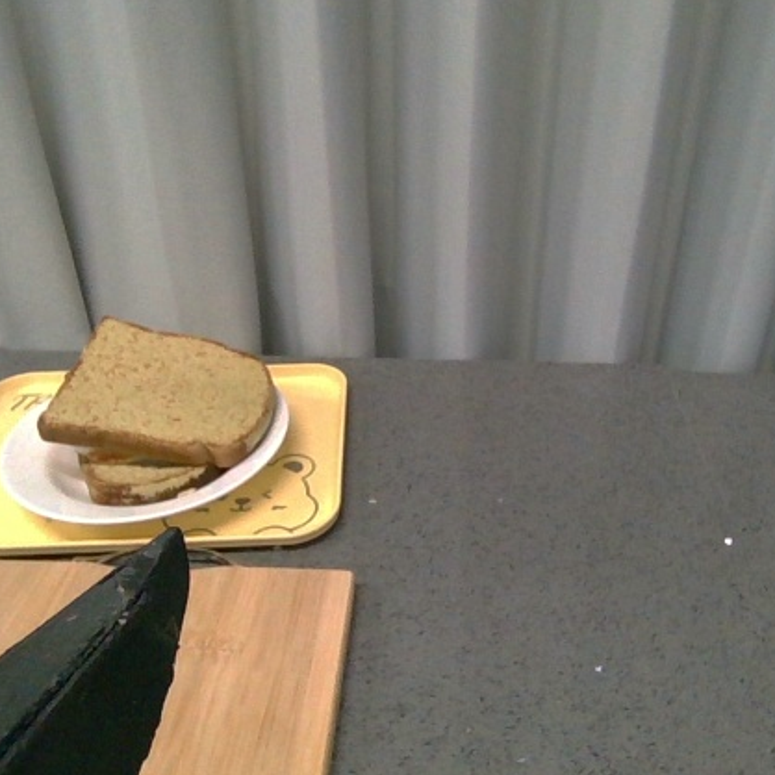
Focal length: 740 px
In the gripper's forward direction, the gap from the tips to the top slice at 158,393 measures 0.36 meters.
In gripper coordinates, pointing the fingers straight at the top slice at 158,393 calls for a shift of 0.19 meters to the left and 0.19 meters down.
